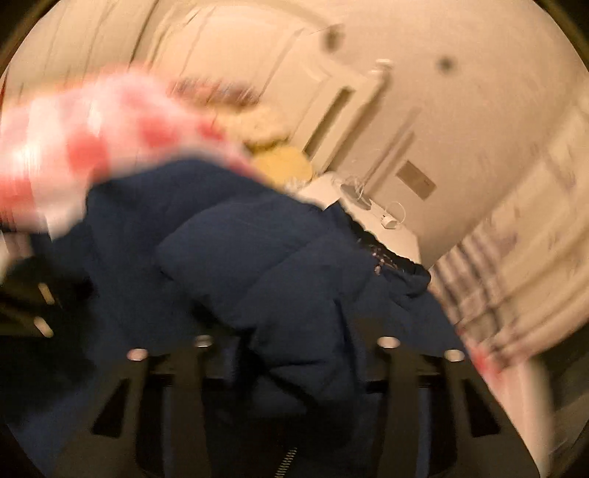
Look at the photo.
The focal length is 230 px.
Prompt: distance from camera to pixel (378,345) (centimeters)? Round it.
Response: About 7 centimeters.

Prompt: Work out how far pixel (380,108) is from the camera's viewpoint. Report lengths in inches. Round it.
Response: About 30 inches.

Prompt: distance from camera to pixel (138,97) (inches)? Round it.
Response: About 12 inches.

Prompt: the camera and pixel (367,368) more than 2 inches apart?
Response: Yes.

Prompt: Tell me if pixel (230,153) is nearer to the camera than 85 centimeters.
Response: Yes.

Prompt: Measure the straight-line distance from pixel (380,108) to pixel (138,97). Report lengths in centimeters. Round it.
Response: About 86 centimeters.

